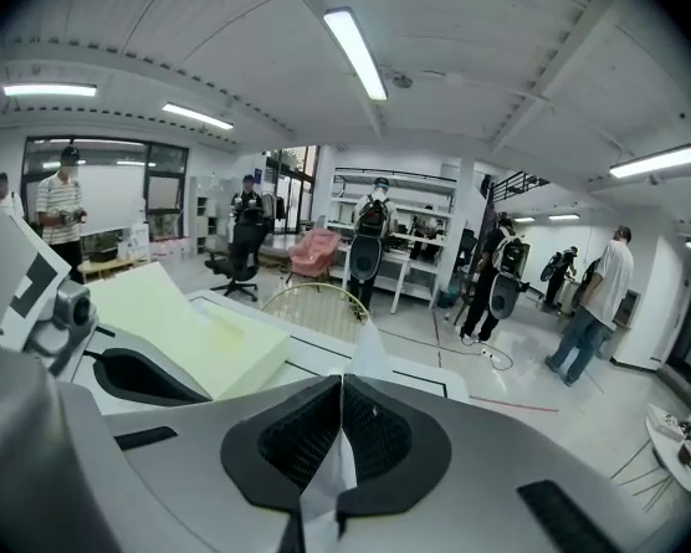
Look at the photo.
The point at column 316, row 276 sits 2.8 metres from the camera.
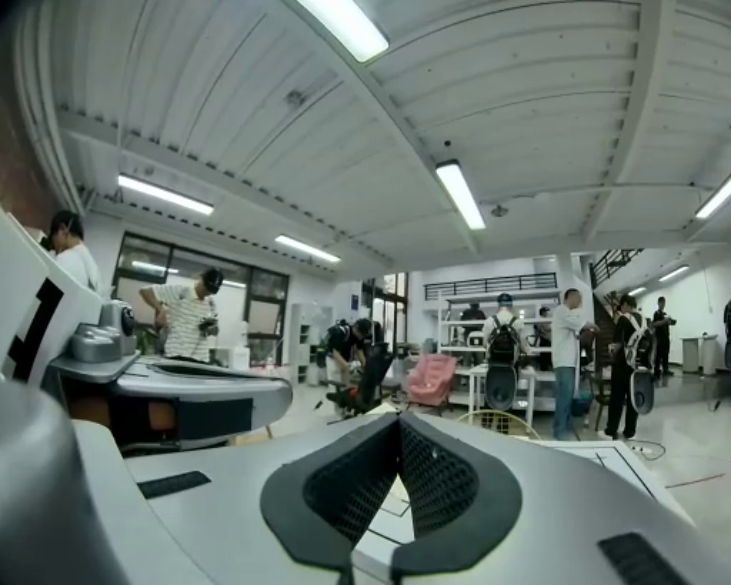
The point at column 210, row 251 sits 3.8 metres from the camera.
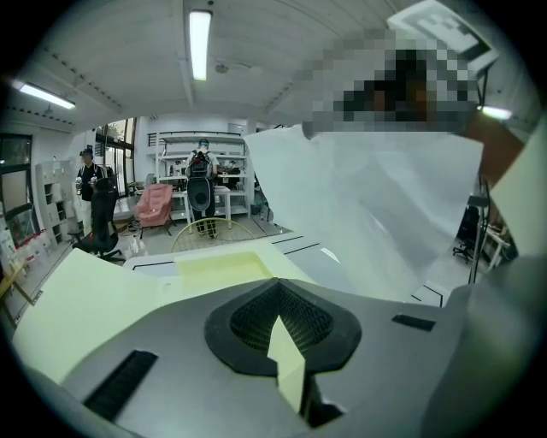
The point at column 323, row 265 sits 0.3 metres from the camera.
